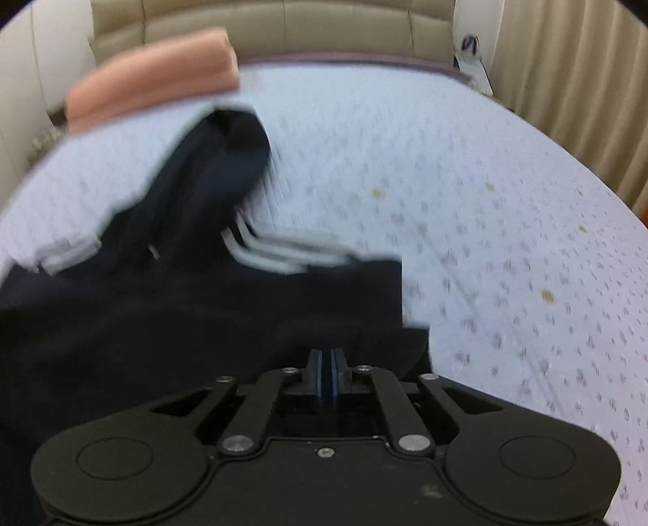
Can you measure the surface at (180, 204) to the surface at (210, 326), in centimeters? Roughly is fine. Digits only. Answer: 19
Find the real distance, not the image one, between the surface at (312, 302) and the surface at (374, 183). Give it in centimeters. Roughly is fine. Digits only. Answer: 23
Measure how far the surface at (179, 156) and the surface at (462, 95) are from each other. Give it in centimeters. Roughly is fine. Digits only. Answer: 107
